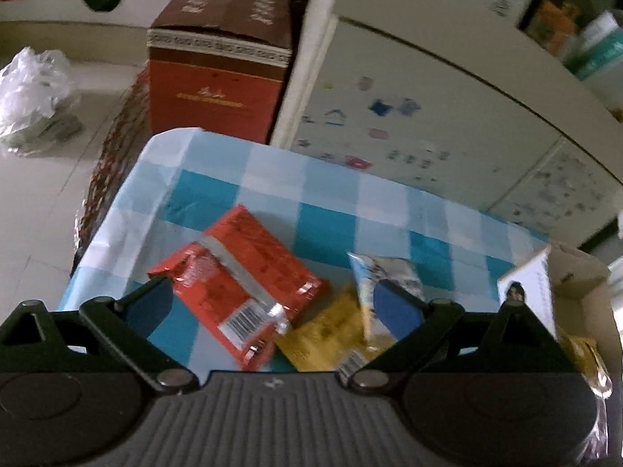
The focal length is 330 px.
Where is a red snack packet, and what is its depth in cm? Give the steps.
Location: (244, 287)
Opposite edges: (199, 240), (287, 329)
Apparent size = sqrt((287 - 199)**2 + (329 - 240)**2) = 125 px
Physical size ~ 8.6 cm
Depth = focal length * physical size / apparent size = 330 * 8.6 / 125 = 22.7 cm
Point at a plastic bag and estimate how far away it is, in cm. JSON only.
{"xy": [34, 100], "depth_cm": 48.6}
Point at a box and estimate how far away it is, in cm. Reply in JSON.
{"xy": [220, 43], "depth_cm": 42.0}
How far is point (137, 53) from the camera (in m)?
0.750
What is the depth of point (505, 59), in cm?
20.6
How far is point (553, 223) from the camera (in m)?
0.349
